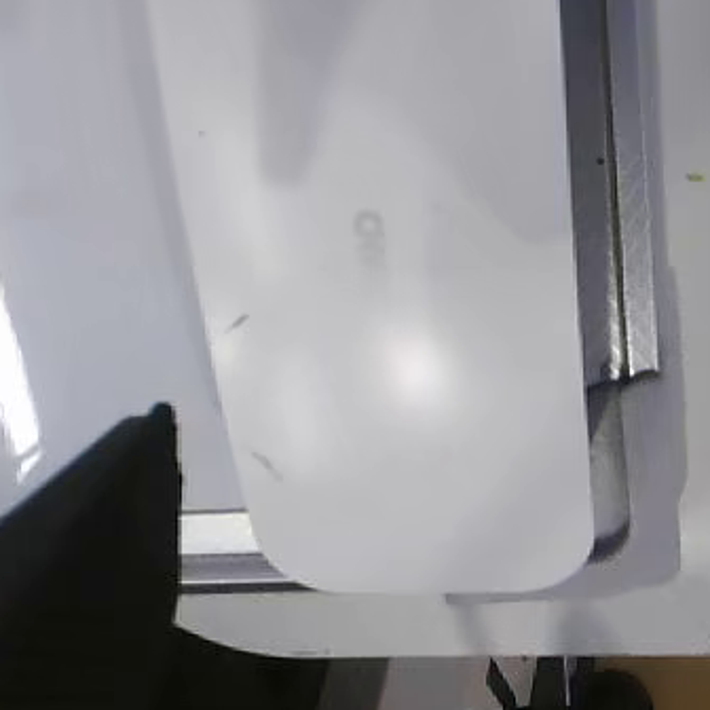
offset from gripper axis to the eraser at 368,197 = 1.1 centimeters left and 1.8 centimeters up
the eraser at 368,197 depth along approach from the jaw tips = 4.5 centimeters
